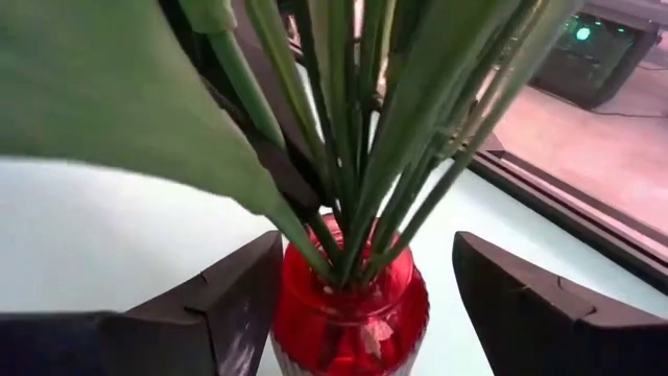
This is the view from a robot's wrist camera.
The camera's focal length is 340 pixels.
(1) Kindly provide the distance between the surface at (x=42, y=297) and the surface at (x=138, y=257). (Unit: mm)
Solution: The distance is about 56 mm.
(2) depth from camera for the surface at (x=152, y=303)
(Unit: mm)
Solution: It's 61 mm away.
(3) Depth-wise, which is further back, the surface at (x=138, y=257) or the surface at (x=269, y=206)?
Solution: Probably the surface at (x=138, y=257).
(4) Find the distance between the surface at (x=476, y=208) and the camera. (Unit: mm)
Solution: About 285 mm from the camera.
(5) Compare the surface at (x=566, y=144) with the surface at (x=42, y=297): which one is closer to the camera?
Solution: Should be the surface at (x=42, y=297).
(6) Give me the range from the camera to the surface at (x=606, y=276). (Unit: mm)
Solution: 247 mm from the camera.
